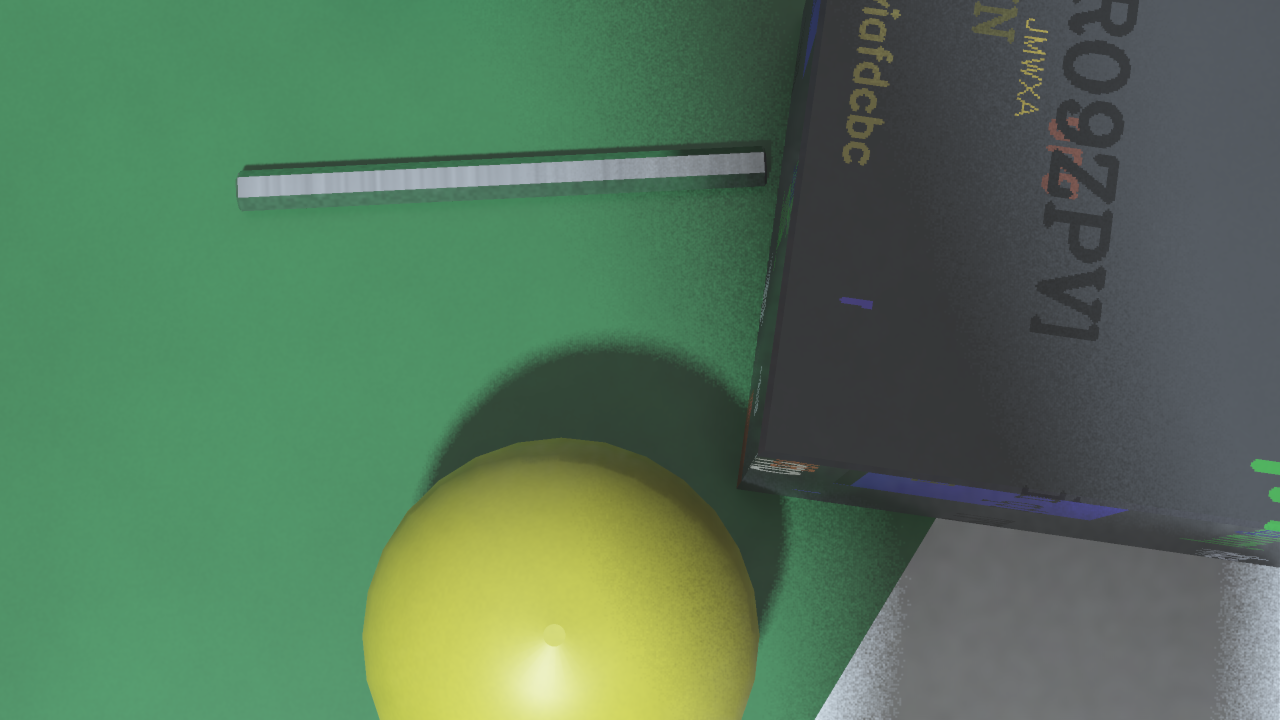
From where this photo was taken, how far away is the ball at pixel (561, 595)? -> 0.300 meters.
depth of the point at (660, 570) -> 0.305 meters.
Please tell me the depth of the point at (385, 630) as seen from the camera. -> 0.311 meters.
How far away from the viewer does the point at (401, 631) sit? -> 0.308 meters.
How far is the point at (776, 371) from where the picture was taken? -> 0.293 meters.
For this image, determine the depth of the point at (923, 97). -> 0.298 meters.
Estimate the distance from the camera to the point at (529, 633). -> 0.299 meters.
